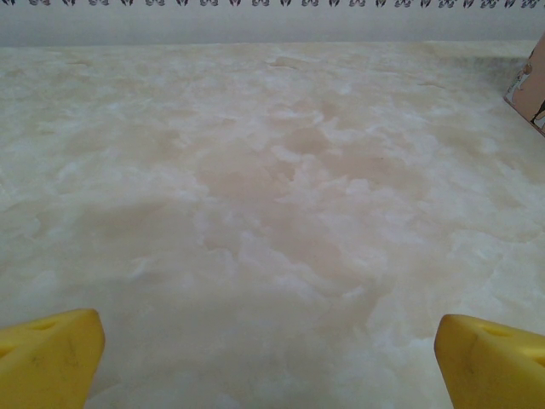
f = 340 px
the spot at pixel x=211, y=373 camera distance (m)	0.15
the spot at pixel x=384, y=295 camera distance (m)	0.18
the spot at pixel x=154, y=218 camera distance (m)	0.21
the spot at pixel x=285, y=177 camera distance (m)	0.24
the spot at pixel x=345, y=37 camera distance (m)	0.43
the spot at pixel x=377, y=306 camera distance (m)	0.18
